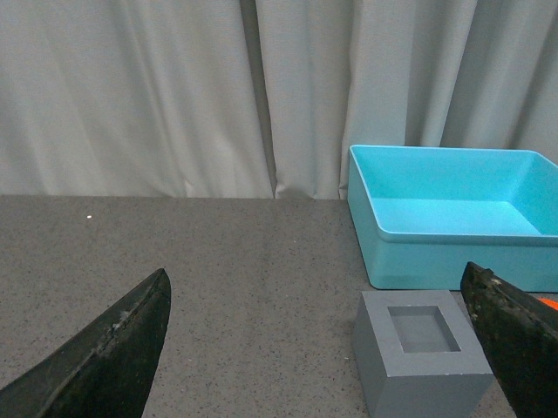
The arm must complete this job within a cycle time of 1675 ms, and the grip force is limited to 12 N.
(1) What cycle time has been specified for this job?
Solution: The specified cycle time is 1675 ms.
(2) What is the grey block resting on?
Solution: The grey block is resting on a speckled, brownish-grey surface.
(3) How far are the pincers' tips from the square-recess cube at column 423, row 357?
Solution: about 9.2 inches
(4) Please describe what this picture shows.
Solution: The picture shows two dark gripper fingers above a speckled surface that holds a turquoise open container, a grey block with a square recess and a partly hidden orange object, with pale curtains behind.
